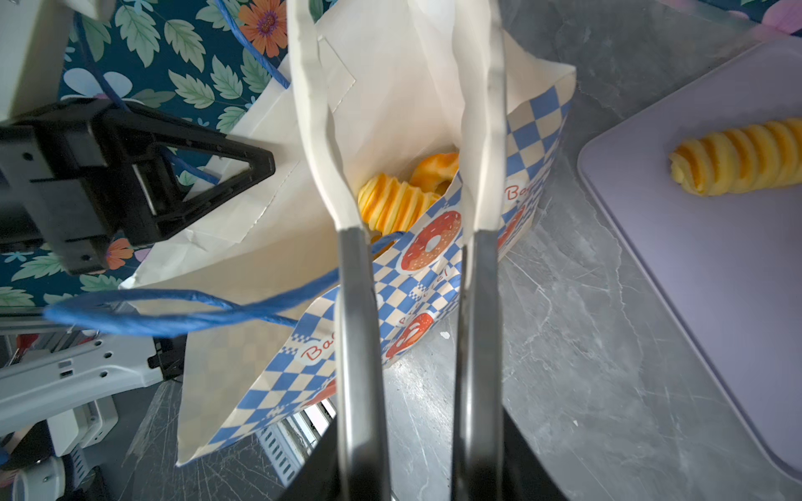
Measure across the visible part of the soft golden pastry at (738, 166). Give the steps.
Real span ≈ 6.4 cm
Opposite edges: (733, 129), (743, 192)
Apparent span = √((743 − 733)² + (192 − 129)²) = 64 px
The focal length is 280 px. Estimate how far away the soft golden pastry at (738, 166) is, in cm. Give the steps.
Distance = focal length × real span ÷ apparent span = 280 × 6.4 ÷ 64 = 28.0 cm
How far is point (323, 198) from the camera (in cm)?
7.4
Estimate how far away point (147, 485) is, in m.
0.490
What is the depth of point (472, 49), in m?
0.078
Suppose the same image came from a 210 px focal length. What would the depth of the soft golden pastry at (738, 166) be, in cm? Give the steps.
Distance = focal length × real span ÷ apparent span = 210 × 6.4 ÷ 64 = 21.0 cm
